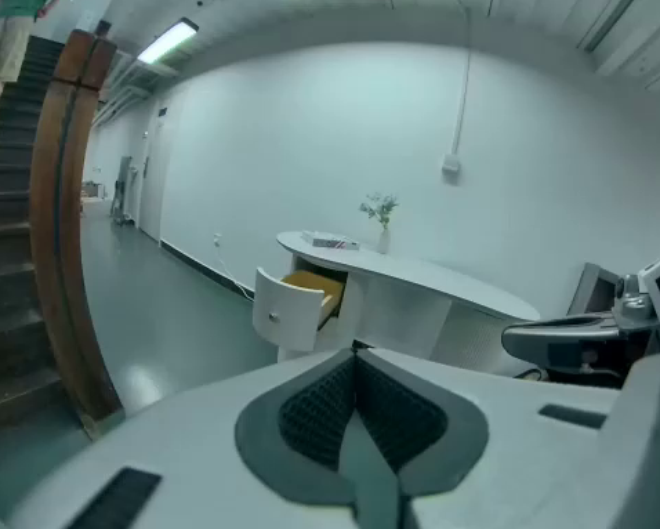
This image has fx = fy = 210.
Depth to the spot at pixel (279, 250), please. A rough figure will do.
153 cm
What's the as-the-crow-flies distance from the spot at pixel (236, 264) to the spot at pixel (279, 250)? A rough figure will do.
49 cm
Find the depth of the spot at pixel (394, 417). A rough figure will do.
7 cm
The spot at pixel (347, 239) is how far from the camera? A rough figure will do.
101 cm
depth of the spot at pixel (236, 264)
A rough figure will do.
174 cm
Depth comparison between the spot at pixel (460, 296) and the spot at pixel (525, 282): which is farther?
the spot at pixel (525, 282)
How far is the spot at pixel (492, 249) from me, looking through this camera? A rough figure will do.
97 cm
